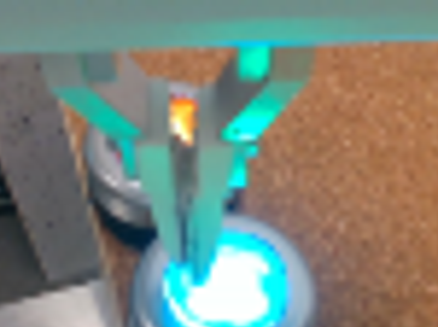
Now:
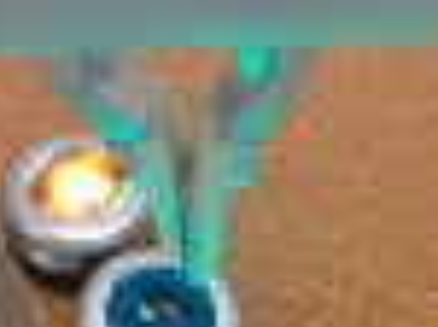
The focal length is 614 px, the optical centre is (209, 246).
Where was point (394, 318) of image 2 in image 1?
out of view
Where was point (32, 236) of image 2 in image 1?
[108, 186]
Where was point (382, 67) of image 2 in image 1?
out of view
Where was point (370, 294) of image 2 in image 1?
out of view
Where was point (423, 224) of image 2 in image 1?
out of view
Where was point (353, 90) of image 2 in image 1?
out of view
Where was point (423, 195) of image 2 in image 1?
out of view
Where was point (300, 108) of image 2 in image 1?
[432, 70]
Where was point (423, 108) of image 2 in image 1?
out of view
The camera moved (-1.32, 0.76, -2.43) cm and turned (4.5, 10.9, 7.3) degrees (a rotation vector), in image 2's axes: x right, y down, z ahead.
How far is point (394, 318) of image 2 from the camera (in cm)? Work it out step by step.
Match in image 1: out of view, so can't triangulate
Estimated depth ≈ 29.8 cm
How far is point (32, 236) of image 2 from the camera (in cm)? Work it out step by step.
Match in image 1: (108, 186)
Lens distortion: small
Without the rotation = (108, 186) rotated by (-4.5, -10.9, -7.3) degrees = (-21, 254)
Parallax in x = -21 - 32 = -53 px
Pixels from centre = -21 - 209 = -230 px
Depth = (focal length × move right - pixels from centre × move ahead) / parallax = (614 × (-1.32) - (-230) × (-2.43)) / (-53) = (-810.48 - 558.9) / (-53) = -1369.38 / (-53) = 25.8 cm
